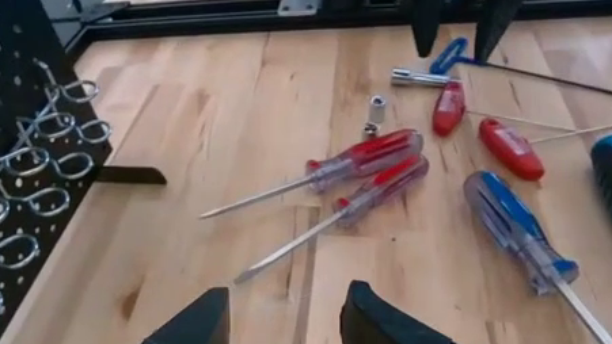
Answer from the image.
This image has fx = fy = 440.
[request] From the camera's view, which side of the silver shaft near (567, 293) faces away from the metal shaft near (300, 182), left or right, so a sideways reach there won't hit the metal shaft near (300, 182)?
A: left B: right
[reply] B
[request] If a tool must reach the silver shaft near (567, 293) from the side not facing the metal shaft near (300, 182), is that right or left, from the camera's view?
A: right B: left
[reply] A
